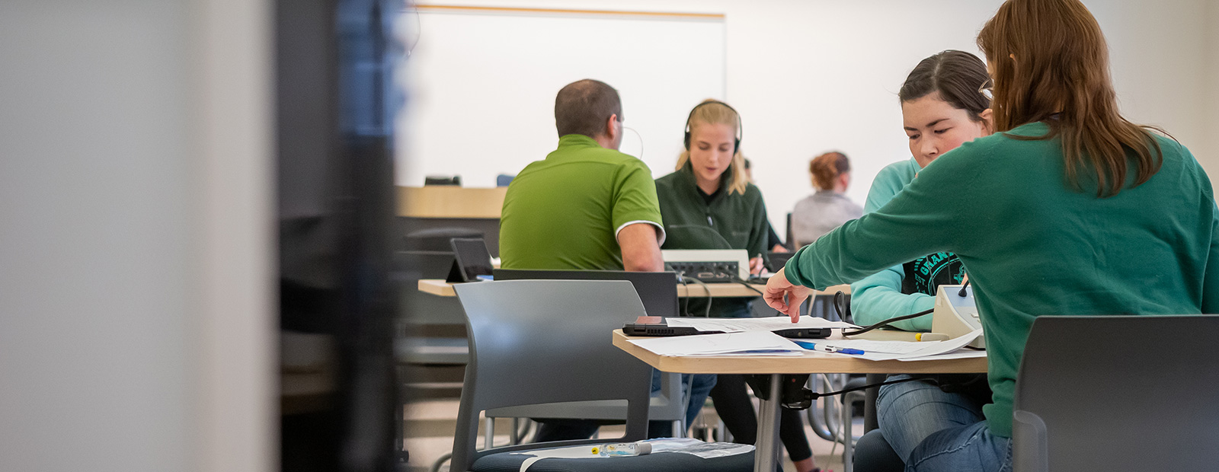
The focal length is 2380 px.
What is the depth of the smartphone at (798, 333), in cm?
633.3
